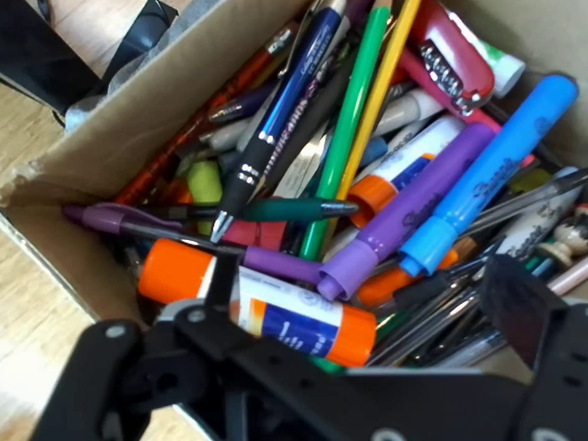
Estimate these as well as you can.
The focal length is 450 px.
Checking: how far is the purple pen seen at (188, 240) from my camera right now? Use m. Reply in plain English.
The purple pen seen at (188, 240) is at a depth of 0.208 m.
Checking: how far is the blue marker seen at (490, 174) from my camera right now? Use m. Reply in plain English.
The blue marker seen at (490, 174) is at a depth of 0.207 m.
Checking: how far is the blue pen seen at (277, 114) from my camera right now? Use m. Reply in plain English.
The blue pen seen at (277, 114) is at a depth of 0.206 m.
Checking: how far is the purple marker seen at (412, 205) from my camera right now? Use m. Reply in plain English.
The purple marker seen at (412, 205) is at a depth of 0.207 m.
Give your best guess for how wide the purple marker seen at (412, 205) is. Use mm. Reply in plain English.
Measured across, the purple marker seen at (412, 205) comes to 17 mm.
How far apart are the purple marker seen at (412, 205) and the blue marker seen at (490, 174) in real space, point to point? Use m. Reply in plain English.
The segment joining the purple marker seen at (412, 205) and the blue marker seen at (490, 174) has a length of 0.038 m.
